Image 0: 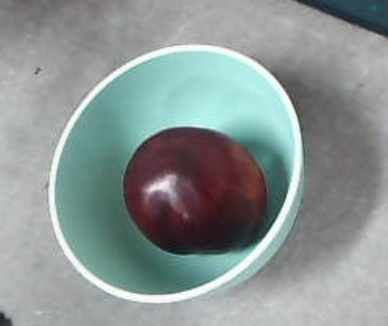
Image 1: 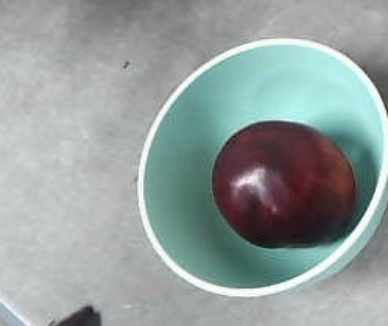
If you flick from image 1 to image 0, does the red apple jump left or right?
left

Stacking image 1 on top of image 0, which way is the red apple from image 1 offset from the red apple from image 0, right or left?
right

